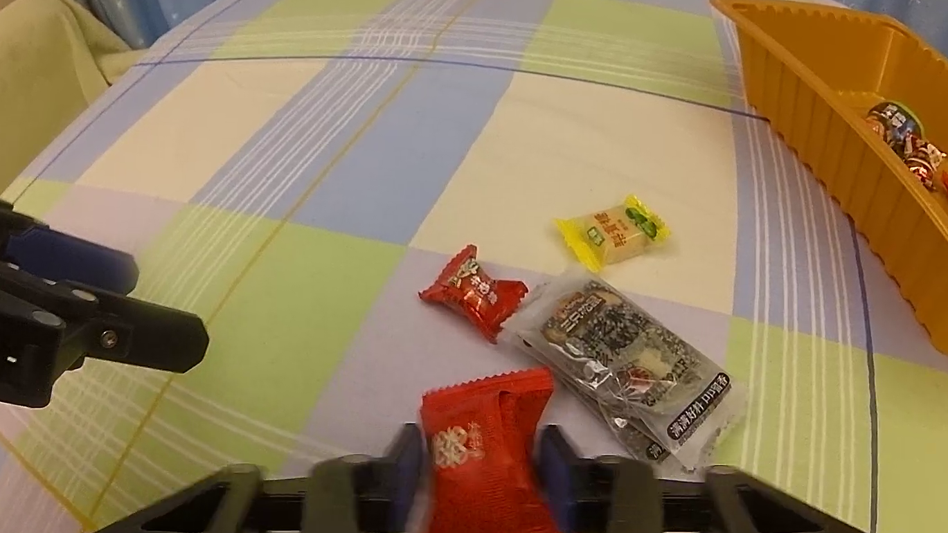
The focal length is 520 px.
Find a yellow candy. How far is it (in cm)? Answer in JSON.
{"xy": [614, 232], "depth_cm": 21.7}
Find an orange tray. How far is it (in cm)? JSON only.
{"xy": [829, 146], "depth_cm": 21.9}
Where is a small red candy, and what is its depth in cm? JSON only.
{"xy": [476, 295], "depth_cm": 20.0}
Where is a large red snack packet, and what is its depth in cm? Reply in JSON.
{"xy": [489, 471], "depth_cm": 14.4}
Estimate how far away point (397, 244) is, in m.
0.23
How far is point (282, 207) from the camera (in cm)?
25.6
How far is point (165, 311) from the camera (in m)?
0.13
